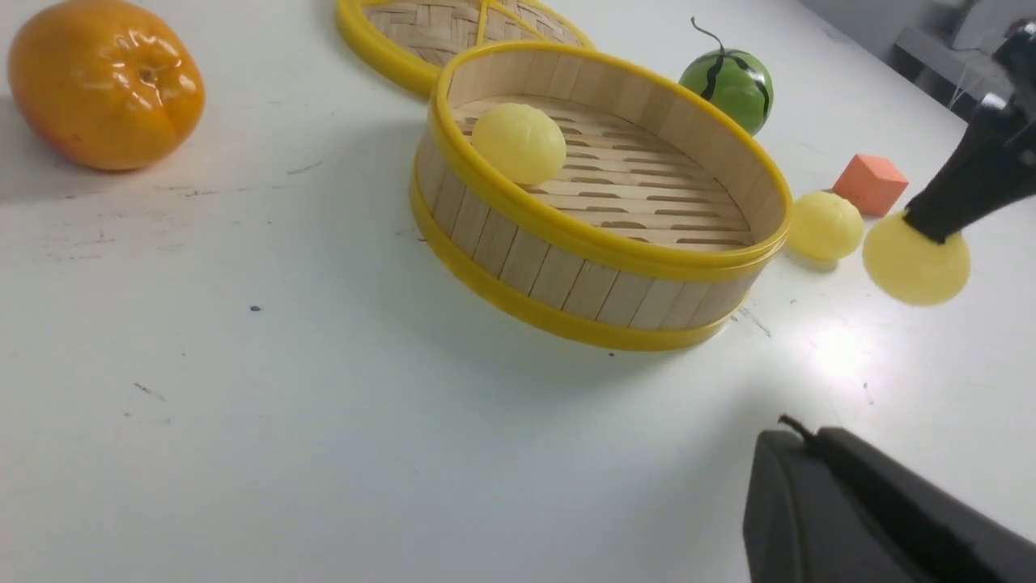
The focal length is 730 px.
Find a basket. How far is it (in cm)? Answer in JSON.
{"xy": [620, 253], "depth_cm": 34.6}
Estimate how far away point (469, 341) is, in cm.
36.2
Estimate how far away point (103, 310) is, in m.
0.307
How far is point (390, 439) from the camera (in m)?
0.306
